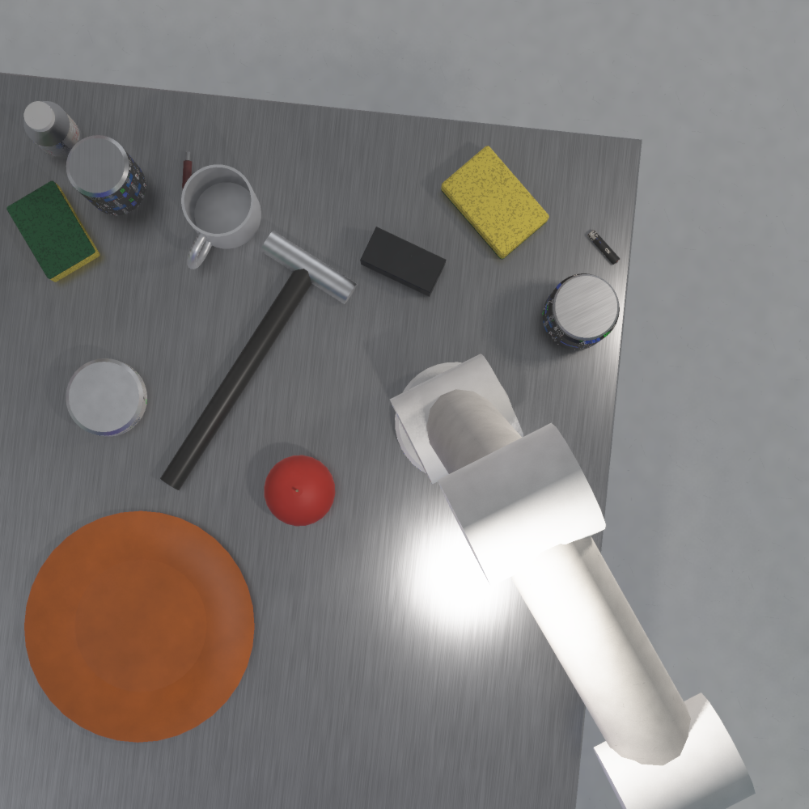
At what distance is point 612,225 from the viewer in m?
1.812

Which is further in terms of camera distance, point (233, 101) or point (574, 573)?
point (233, 101)

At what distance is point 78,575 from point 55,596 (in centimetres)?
3.4

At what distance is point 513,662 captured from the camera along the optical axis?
5.869 feet

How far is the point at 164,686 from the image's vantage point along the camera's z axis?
5.850 ft

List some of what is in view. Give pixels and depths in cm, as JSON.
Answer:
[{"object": "can", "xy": [106, 175], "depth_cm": 169.1}, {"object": "bottle", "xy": [51, 129], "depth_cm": 171.7}]

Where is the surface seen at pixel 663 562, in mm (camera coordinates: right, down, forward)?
(413, 252, 2580)

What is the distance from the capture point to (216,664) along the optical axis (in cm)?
177.8

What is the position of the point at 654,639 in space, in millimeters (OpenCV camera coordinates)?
(398, 374, 2574)

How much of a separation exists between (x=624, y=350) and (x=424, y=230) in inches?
33.79

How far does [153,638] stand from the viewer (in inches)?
70.29

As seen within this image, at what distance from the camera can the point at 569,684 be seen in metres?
1.788

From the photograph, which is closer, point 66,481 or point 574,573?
point 574,573

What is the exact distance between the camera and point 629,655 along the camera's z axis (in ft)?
4.473

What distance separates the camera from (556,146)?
1816 millimetres

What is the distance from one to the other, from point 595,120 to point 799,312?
0.451m

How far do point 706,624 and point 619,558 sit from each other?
0.174 metres

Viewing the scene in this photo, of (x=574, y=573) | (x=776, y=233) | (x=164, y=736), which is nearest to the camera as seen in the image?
(x=574, y=573)
